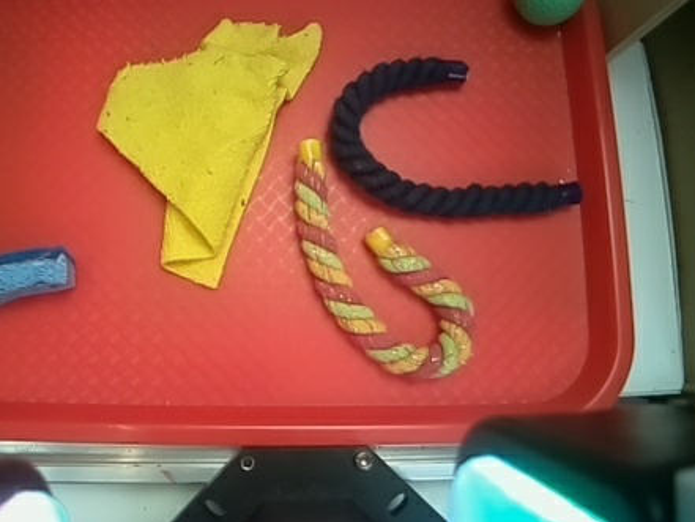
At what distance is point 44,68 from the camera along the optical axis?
0.888 feet

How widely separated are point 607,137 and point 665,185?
0.05 meters

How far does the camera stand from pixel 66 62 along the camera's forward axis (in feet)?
0.90

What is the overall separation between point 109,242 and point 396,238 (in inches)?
6.07

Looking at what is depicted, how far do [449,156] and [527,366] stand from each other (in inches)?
4.80

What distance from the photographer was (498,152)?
0.31 m

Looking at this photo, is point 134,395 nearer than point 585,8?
Yes

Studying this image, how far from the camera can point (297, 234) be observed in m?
0.28

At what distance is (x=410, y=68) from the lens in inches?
11.66

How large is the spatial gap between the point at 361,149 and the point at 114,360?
0.17 meters

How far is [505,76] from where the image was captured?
1.030ft

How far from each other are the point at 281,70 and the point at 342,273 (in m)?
0.11

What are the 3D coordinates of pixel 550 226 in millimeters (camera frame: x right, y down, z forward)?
(113, -19, 306)

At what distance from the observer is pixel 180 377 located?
0.26 meters

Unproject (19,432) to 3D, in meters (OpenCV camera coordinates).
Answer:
(-0.165, 0.087, 0.236)

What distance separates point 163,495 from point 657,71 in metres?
0.38

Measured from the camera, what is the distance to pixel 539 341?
29.6 centimetres

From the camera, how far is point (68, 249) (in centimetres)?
26.0

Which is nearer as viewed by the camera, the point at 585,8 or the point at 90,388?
the point at 90,388

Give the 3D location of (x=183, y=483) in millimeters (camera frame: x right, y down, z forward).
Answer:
(-84, 117, 258)
